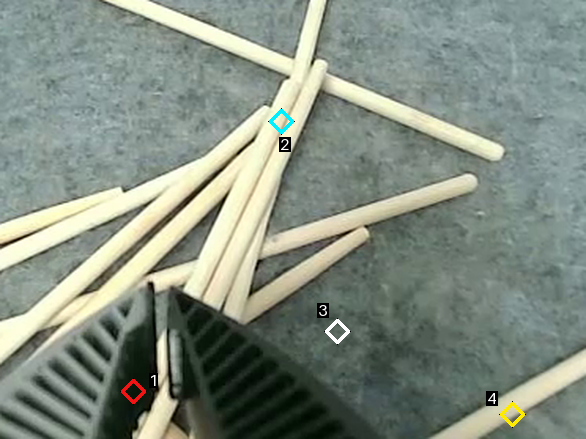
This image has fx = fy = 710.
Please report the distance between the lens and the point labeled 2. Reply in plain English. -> 187 millimeters, roughly.
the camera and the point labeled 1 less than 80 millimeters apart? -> No.
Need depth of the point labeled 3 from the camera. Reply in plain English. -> 171 millimeters, roughly.
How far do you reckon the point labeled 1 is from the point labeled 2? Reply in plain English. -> Looks like 97 millimeters.
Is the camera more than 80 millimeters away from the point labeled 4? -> Yes.
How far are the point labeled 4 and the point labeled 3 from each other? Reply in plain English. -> I'd say 42 millimeters.
